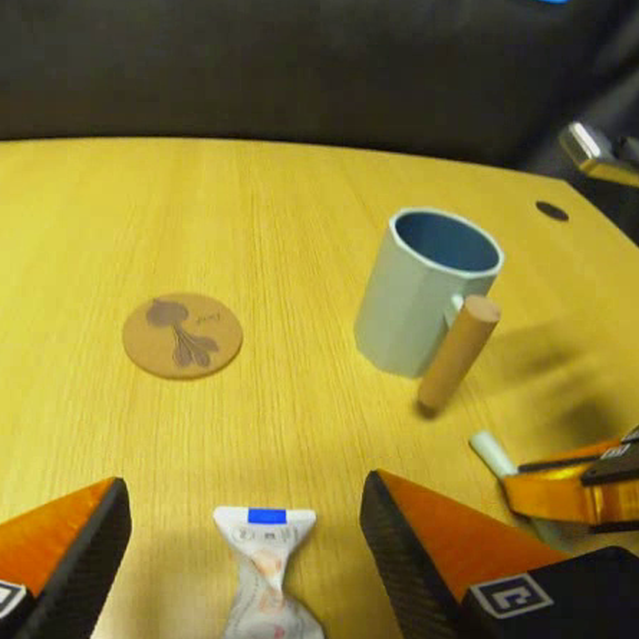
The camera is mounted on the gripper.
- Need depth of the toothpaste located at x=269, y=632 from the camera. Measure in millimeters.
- Around 133 millimeters
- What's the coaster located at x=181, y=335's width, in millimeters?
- Around 78 millimeters
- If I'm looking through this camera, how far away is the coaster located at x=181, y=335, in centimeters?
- Around 29.3 centimeters
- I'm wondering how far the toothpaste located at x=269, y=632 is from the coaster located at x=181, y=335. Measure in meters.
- Around 0.207 meters
